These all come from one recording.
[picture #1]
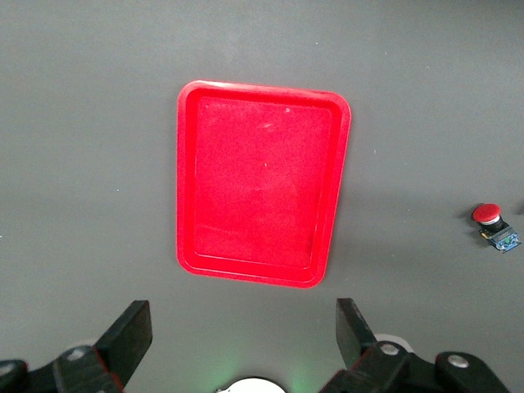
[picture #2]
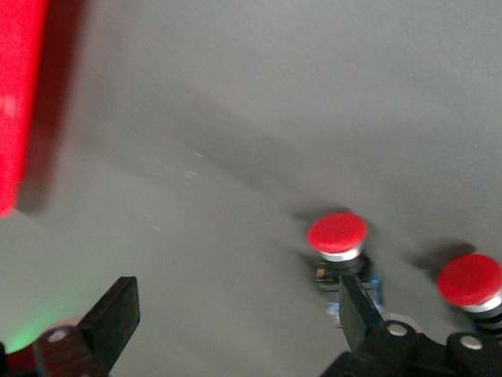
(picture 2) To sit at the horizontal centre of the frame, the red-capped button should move left.
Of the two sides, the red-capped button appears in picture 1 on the right.
